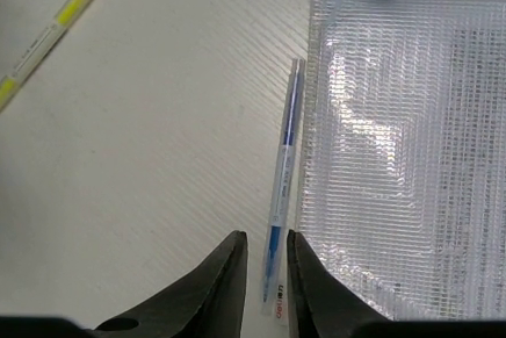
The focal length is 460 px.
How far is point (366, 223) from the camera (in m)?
0.268
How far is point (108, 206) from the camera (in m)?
0.291
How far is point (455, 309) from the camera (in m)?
0.261
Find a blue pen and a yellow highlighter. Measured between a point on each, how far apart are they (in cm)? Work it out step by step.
Blue pen: at (291, 115), depth ≈ 27.7 cm
Yellow highlighter: at (8, 87), depth ≈ 30.0 cm
Difference across the image ≈ 19.0 cm
Depth difference = 30.0 - 27.7 = 2.3 cm
Straight-line distance = sqrt(difference across the image^2 + depth difference^2) = sqrt(19.0^2 + 2.3^2) = 19.1 cm
